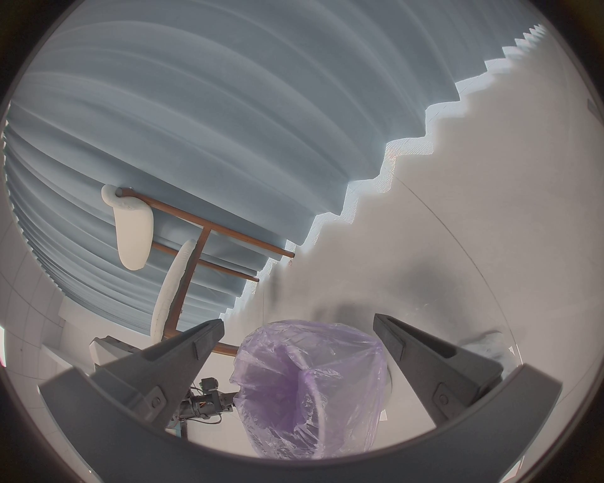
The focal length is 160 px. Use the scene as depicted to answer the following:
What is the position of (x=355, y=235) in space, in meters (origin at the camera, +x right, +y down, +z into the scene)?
(0.168, -0.019, 0.491)

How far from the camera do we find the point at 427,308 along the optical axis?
0.853ft

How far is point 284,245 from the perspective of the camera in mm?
721

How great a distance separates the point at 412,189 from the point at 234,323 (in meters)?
1.184

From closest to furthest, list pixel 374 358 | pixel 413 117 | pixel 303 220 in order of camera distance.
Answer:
pixel 374 358
pixel 413 117
pixel 303 220

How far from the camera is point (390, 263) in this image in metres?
0.365

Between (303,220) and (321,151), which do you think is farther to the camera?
(303,220)

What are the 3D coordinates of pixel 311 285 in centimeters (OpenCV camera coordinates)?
(3.9, 15.5, 57.0)

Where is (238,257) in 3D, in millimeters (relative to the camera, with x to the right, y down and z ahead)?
(-313, 82, 788)

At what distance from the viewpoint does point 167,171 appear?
1.250 ft

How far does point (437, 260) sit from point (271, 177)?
0.492m

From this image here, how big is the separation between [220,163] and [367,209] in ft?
1.607

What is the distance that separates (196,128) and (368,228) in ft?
1.776

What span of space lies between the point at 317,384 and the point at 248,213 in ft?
1.668

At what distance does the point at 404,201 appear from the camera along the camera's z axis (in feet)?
1.264

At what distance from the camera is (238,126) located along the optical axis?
13.71 inches

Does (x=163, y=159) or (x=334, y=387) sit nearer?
(x=334, y=387)

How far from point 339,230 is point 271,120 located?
407mm

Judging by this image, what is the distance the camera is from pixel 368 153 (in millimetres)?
420

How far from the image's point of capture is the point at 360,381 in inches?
5.54

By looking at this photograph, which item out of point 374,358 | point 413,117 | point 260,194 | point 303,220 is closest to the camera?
point 374,358

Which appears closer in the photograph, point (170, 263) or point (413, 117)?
point (413, 117)

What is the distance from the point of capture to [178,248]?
0.668 m
